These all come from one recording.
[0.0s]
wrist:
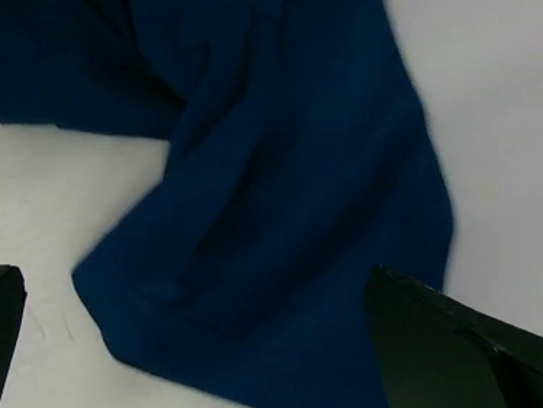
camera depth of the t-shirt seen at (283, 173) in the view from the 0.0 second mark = 9.2 in
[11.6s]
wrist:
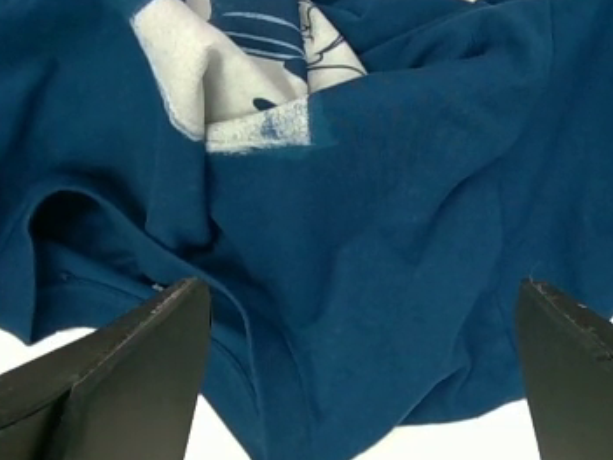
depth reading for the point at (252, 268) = 12.5 in
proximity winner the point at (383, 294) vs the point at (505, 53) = The point at (505, 53)
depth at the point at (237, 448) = 13.4 in
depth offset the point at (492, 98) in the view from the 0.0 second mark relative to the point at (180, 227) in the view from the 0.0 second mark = 1.7 in
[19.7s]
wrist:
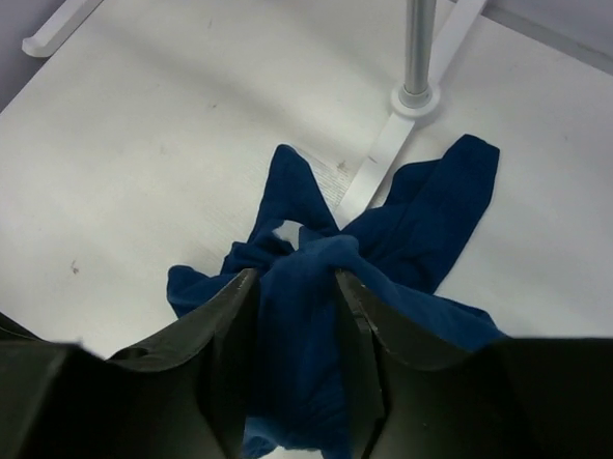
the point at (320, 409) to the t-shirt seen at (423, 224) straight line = 12.2 in
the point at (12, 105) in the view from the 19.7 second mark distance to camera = 23.4 in
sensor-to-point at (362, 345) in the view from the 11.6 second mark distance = 12.0 in
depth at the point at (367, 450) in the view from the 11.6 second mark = 13.0 in
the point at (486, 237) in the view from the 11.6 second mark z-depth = 11.6 in
